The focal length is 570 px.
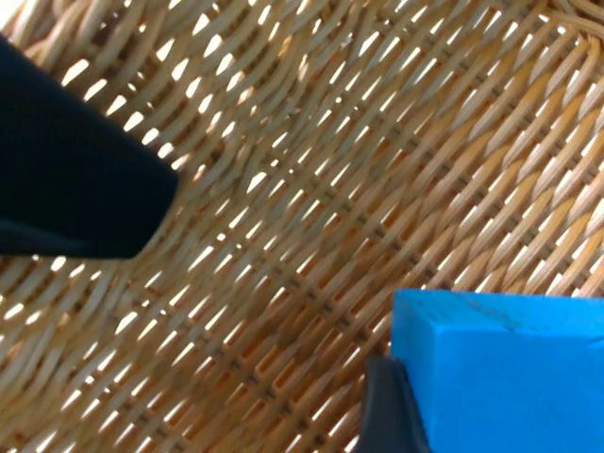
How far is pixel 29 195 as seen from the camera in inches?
3.97

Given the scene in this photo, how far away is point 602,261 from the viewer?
220mm

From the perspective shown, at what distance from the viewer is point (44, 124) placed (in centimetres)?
9.7

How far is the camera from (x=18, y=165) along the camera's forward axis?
0.10 m

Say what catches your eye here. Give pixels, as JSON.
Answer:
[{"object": "blue cube", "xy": [500, 369]}]

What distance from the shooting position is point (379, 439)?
0.08 m

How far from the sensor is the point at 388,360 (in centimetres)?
11.3

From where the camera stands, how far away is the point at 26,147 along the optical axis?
3.78 inches
